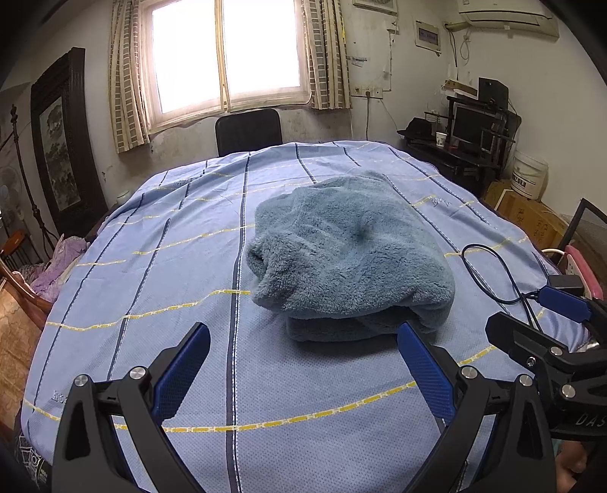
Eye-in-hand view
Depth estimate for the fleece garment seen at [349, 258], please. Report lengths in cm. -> It's about 19.2 centimetres away.
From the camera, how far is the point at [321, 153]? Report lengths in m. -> Its depth is about 0.726 metres.
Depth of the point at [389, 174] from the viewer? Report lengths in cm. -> It's about 55.8 centimetres away.
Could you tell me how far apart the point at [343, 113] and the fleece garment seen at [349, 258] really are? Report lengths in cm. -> Looks like 158.4 centimetres.
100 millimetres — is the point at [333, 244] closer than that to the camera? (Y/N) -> N
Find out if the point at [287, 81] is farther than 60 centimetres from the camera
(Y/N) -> Y
